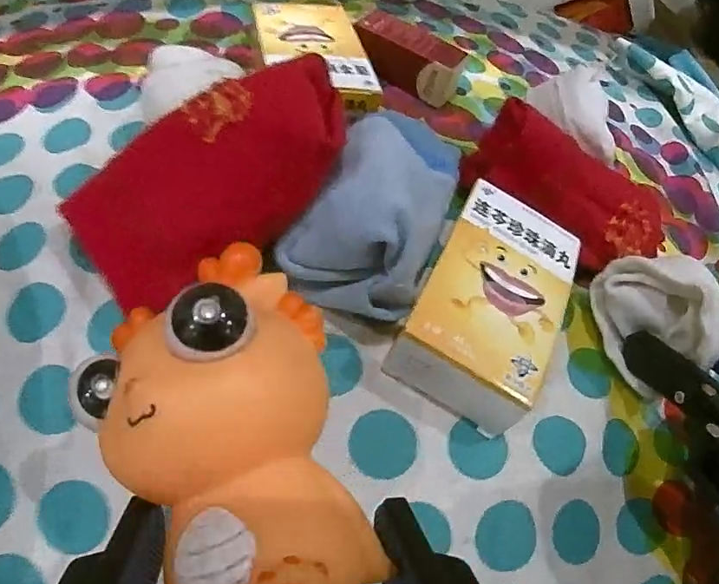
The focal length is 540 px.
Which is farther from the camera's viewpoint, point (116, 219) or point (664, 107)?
point (664, 107)

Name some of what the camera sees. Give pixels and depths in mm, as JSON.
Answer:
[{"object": "yellow medicine box", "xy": [493, 314], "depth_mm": 180}, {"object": "light blue sock", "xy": [372, 236], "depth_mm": 165}, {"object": "orange big-eyed toy creature", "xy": [229, 453], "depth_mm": 88}, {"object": "small red box", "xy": [407, 45], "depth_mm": 267}]

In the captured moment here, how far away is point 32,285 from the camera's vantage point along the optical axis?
175 millimetres

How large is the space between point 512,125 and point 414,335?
0.373 feet

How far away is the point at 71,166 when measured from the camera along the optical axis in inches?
8.24

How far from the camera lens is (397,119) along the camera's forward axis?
0.223 m

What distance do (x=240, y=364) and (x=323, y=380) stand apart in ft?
0.063

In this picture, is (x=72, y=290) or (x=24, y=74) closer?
(x=72, y=290)

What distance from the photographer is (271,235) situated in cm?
17.7

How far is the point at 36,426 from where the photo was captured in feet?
0.487

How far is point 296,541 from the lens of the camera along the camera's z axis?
3.11 inches

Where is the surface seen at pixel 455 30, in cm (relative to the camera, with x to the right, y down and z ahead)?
(7.5, -18.9, 34.9)

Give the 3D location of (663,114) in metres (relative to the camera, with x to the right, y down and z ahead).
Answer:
(0.241, -0.143, 0.353)

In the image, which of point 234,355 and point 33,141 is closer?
point 234,355

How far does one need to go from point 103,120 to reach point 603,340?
250mm

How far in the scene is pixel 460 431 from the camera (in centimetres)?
18.6

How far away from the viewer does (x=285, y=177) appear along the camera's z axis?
169 millimetres
